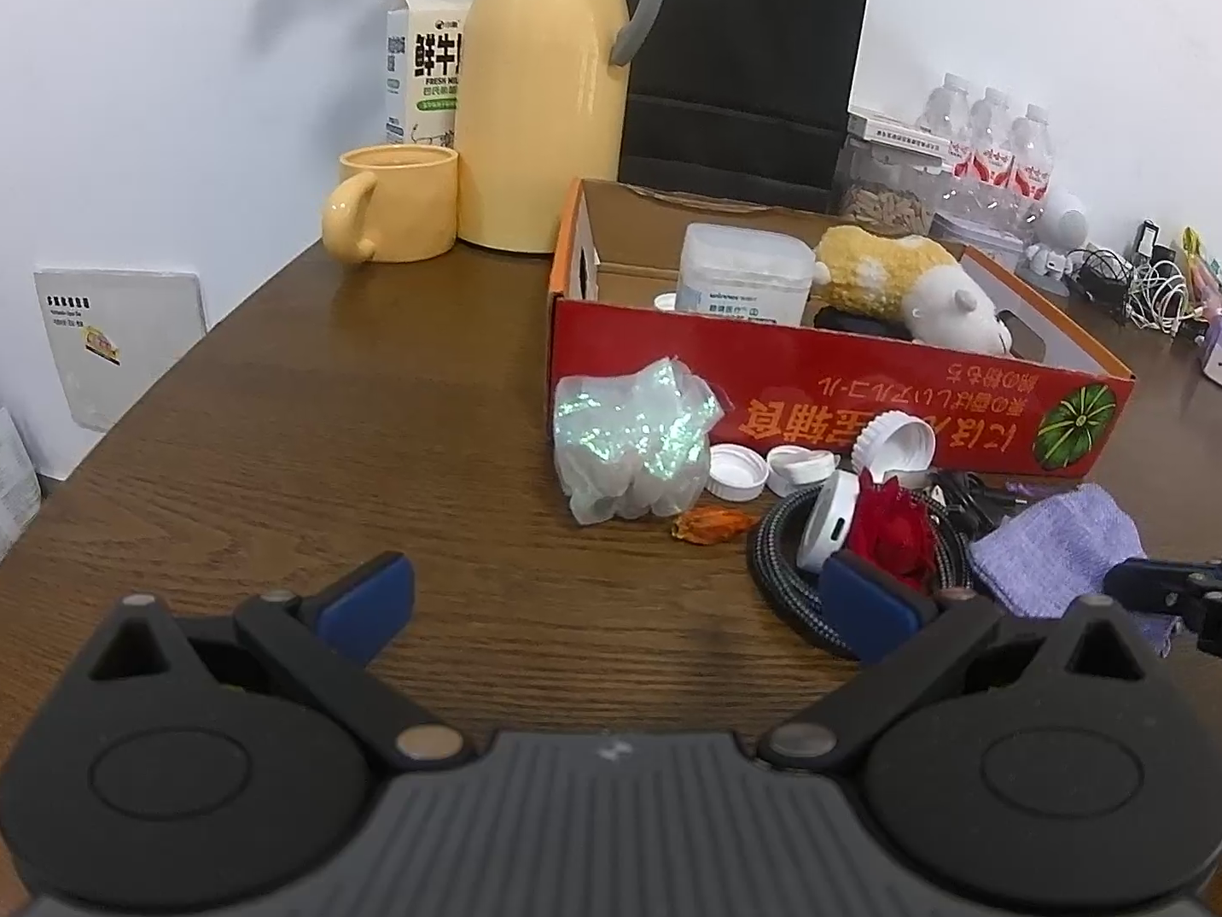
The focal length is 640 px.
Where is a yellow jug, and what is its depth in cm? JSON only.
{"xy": [549, 36], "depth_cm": 41.2}
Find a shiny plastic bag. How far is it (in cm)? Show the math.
Location: (631, 440)
Edge pixels: (554, 449), (707, 433)
Size in pixels = √((707 - 554)² + (449 - 433)²) = 154 px
True size ≈ 5.5 cm
Distance from the camera = focal length · true size / size in pixels = 640 · 5.5 / 154 = 22.9 cm
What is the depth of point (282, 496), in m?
0.236
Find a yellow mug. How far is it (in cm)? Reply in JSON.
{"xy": [393, 206], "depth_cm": 43.5}
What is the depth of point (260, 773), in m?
0.048
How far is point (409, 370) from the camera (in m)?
0.331
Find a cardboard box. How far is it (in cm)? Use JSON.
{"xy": [811, 387], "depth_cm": 27.2}
